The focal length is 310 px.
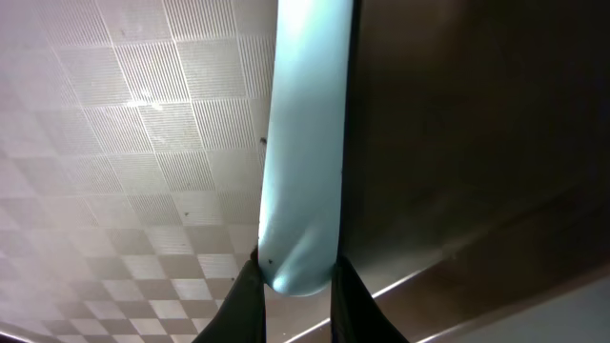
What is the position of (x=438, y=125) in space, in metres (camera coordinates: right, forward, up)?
(0.031, 0.069, 0.010)

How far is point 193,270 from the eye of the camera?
10.1cm

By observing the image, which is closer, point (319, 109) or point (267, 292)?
point (319, 109)

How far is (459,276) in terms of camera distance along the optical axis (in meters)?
0.092

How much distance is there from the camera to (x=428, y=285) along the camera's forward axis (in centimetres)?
9.6

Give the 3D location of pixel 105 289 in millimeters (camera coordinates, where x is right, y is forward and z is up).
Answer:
(-70, 109, -42)

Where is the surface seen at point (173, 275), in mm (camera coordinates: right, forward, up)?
(-43, 104, -36)

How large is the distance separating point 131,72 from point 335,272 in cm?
7.1

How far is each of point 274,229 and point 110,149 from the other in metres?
0.045

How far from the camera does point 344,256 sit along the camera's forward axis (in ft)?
0.310

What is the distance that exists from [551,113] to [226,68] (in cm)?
7.1

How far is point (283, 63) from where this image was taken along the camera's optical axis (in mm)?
60

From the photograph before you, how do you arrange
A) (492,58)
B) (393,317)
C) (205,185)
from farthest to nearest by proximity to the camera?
(393,317) → (205,185) → (492,58)

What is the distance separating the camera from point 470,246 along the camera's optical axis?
90mm

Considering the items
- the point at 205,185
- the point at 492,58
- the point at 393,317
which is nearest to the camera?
the point at 492,58

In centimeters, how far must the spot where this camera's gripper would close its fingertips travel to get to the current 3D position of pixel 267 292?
2.0

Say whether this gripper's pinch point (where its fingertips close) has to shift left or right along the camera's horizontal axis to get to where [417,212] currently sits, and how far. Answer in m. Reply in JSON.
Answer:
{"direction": "right", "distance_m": 0.032}

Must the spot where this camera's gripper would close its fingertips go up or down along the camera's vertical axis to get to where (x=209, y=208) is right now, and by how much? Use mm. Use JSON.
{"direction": "up", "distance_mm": 24}

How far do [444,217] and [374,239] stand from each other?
0.80 inches

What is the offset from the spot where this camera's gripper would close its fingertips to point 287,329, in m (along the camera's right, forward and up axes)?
(-0.006, 0.026, -0.028)

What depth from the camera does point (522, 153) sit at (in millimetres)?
73

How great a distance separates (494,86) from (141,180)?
0.086 metres

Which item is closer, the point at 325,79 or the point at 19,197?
the point at 325,79

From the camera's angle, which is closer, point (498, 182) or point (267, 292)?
point (498, 182)

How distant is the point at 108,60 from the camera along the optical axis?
6.3 cm

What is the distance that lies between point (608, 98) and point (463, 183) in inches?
1.30

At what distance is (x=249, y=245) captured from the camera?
0.308 ft
